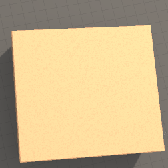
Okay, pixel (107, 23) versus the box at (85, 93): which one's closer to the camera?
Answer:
box at (85, 93)
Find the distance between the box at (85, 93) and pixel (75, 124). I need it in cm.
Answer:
3.4
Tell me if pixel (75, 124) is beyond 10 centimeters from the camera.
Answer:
Yes.
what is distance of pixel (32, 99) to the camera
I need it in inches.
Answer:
11.7
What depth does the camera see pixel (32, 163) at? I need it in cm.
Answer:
33.6
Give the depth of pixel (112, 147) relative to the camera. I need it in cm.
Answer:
30.8
